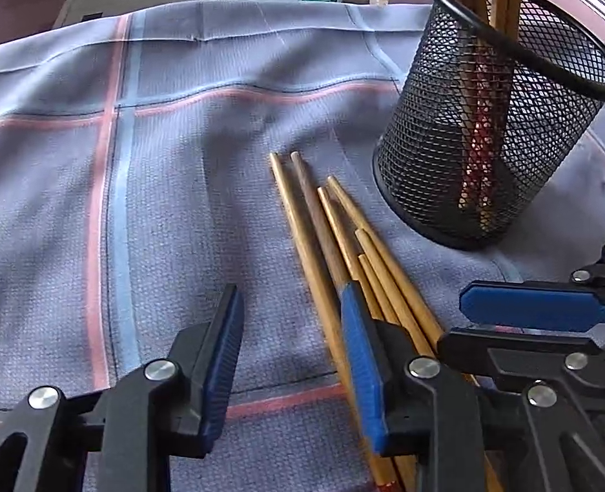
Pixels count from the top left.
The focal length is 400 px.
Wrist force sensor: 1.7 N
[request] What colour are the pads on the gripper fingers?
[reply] Blue
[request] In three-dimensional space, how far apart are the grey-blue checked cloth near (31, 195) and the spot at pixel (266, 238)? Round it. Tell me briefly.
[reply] Looks like 0.11 meters.
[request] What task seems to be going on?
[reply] Putting sticks into a mesh cup
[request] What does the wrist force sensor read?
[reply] The wrist force sensor reads 1.7 N.
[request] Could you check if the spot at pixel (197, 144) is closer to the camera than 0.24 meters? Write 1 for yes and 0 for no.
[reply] 1
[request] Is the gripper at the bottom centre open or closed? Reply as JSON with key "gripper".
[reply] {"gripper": "open"}
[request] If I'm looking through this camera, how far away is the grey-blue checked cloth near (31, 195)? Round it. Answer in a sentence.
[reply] Its depth is about 0.15 meters.
